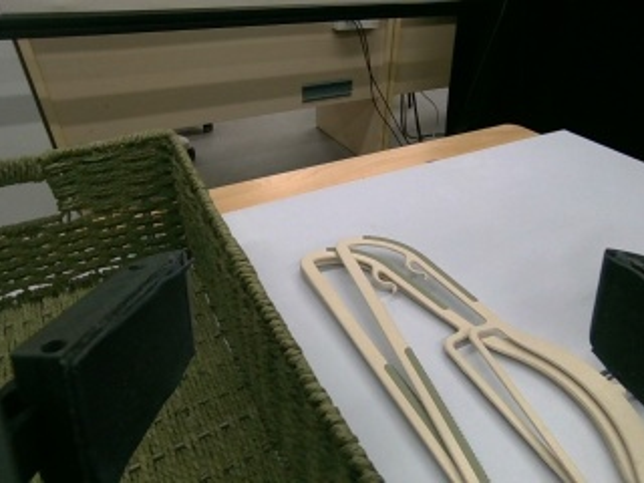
Q: depth check: the surface at (45, 296) beyond the surface at (212, 95)?
A: no
Q: How far apart are the surface at (447, 212) and the surface at (212, 95) in real space, point to point, in feet?
A: 3.9 feet
Q: Quick sanity check: the surface at (447, 212) more than 3 feet out from the camera?
A: no
